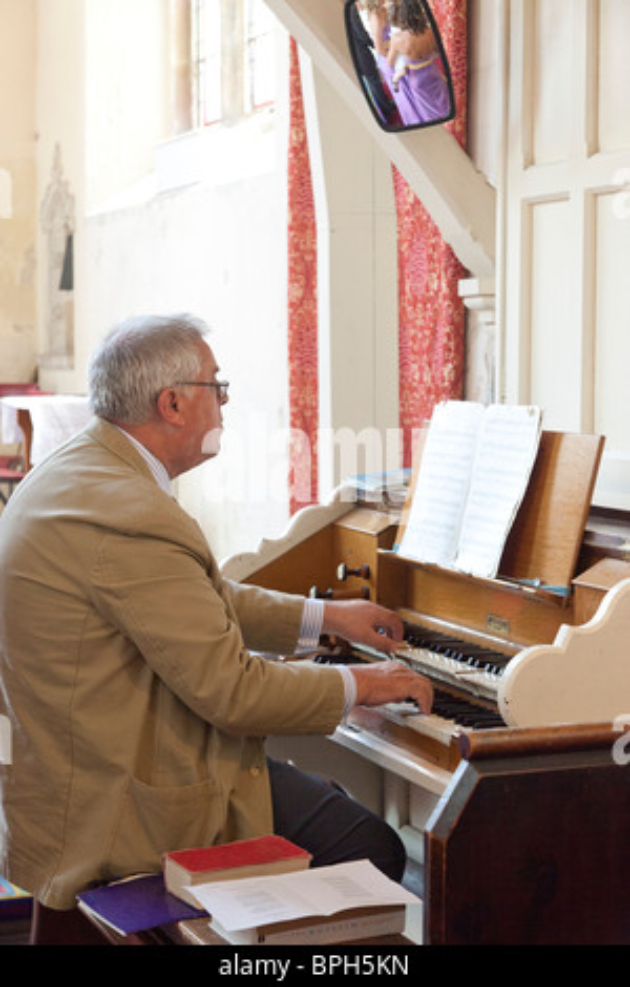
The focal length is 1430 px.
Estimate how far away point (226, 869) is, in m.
2.21
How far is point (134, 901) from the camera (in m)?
2.19
